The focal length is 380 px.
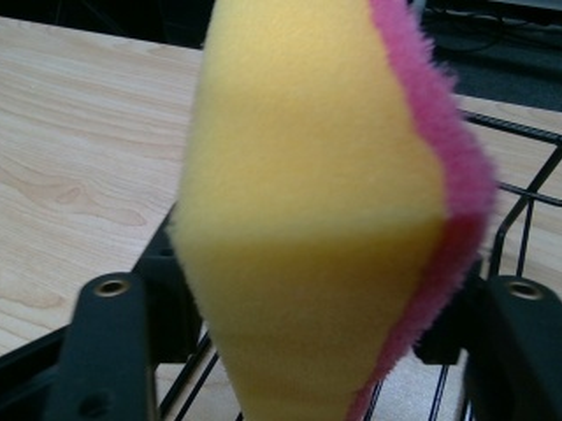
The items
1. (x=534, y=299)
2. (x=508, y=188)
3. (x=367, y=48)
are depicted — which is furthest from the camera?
(x=508, y=188)

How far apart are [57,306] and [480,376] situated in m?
0.186

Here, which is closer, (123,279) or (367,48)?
(367,48)

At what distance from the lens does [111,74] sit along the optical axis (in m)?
0.315

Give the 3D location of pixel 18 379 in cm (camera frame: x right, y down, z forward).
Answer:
(-4.4, 2.8, 6.1)

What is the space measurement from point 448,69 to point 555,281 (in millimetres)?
1456

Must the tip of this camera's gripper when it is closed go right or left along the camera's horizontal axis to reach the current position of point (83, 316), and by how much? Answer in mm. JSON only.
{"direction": "left", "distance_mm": 36}

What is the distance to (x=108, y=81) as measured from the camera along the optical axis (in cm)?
30.8

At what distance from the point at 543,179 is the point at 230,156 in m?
0.171

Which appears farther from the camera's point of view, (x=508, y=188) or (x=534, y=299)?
(x=508, y=188)

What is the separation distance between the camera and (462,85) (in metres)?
1.377

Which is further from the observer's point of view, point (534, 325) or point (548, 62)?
point (548, 62)

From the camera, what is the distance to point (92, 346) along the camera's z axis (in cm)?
5.5

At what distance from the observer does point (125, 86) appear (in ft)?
0.990

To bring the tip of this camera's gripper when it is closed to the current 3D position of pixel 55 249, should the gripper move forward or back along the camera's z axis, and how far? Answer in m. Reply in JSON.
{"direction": "forward", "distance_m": 0.092}

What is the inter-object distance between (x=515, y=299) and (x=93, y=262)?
0.192 m

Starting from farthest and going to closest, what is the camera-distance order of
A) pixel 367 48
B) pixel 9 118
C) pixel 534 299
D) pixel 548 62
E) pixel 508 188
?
1. pixel 548 62
2. pixel 9 118
3. pixel 508 188
4. pixel 534 299
5. pixel 367 48

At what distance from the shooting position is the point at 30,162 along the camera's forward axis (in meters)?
0.250

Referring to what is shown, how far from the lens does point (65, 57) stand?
336mm

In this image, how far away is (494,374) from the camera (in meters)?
0.068

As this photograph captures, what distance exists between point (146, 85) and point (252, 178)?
298mm

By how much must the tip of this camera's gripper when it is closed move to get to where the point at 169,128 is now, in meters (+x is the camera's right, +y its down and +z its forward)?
(-0.082, -0.064, 0.154)

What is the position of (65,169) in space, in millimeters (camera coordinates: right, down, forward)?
(-142, -27, 244)

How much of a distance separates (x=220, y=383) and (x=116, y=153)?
168mm

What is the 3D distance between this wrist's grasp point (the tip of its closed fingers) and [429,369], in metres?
0.098

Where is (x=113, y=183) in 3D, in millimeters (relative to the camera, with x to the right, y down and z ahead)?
(-106, -17, 235)

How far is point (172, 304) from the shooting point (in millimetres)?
76
